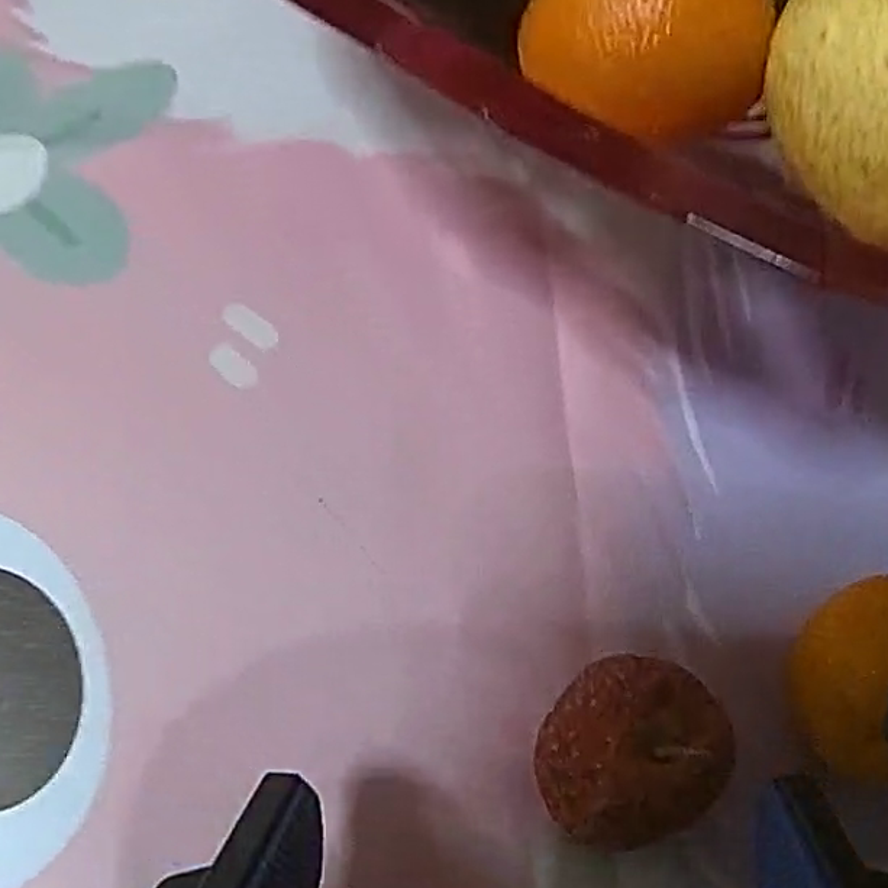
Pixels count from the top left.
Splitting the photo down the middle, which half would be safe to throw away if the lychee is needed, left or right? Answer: Left.
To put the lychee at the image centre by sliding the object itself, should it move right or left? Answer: Left.
